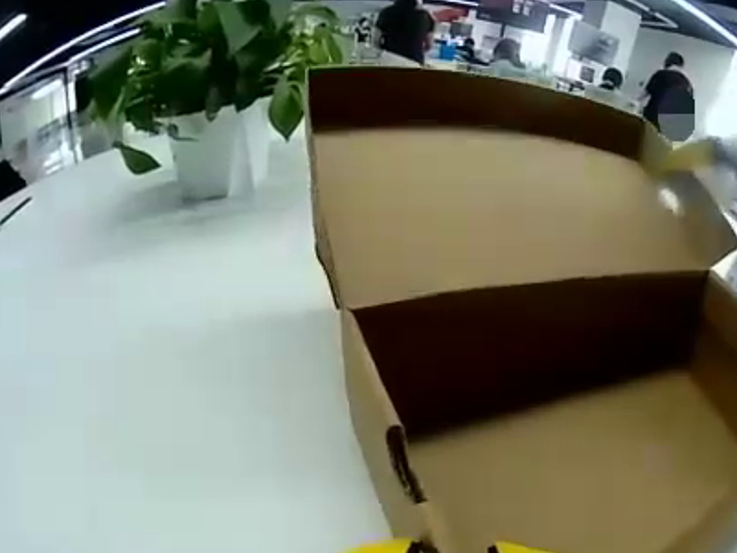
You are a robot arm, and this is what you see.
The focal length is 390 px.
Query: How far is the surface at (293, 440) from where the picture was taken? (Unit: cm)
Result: 21.2 centimeters.
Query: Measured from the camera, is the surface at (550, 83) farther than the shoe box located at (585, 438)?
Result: Yes.
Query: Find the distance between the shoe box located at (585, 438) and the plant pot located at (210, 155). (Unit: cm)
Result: 49.6 centimeters.
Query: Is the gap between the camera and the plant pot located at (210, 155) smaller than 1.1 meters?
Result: Yes.
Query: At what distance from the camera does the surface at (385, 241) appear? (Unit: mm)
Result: 183 millimeters.
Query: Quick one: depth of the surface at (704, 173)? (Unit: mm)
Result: 214 millimeters.
